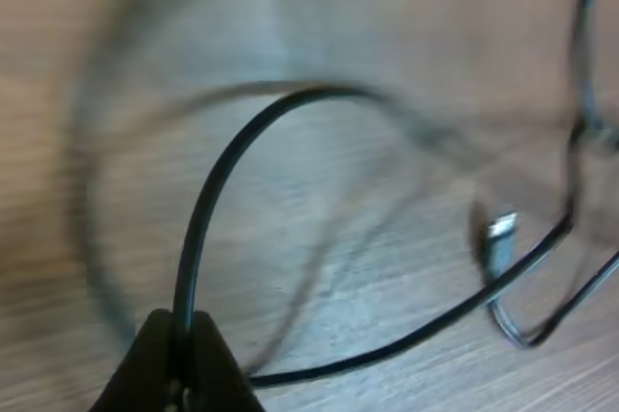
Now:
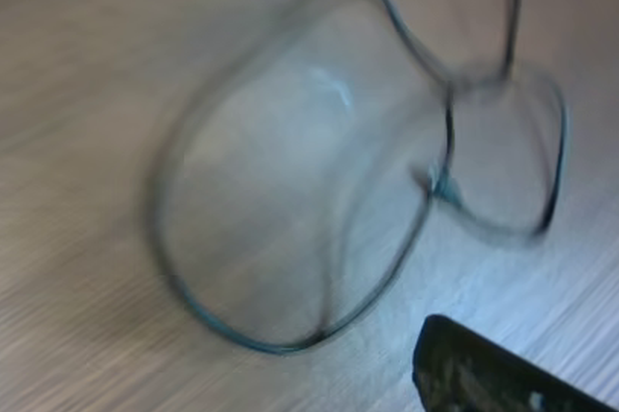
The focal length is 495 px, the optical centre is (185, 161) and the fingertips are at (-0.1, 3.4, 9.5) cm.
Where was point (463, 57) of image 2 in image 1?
[610, 95]
